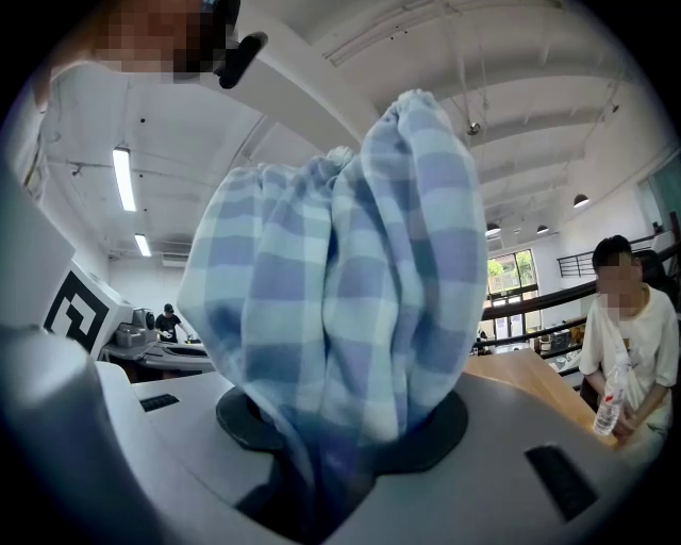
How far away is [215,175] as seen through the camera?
185.4cm

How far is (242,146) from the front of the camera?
1587mm

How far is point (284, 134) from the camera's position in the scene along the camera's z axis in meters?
1.698

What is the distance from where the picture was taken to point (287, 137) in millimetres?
1771

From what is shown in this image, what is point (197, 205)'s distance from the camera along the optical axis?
228.2 centimetres

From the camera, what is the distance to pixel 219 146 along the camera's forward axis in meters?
1.459
